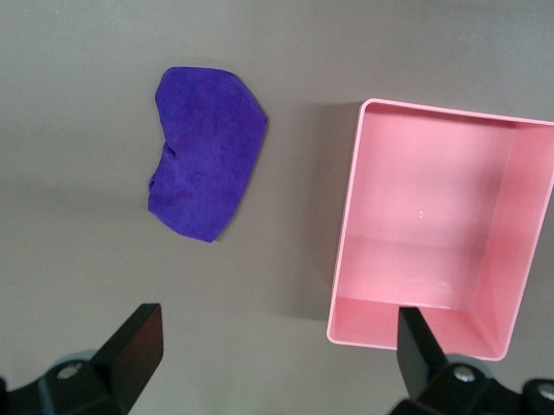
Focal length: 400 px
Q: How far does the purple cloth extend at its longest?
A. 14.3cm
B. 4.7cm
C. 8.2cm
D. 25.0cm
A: D
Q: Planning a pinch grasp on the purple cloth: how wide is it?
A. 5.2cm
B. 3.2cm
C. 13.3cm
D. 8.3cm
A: C
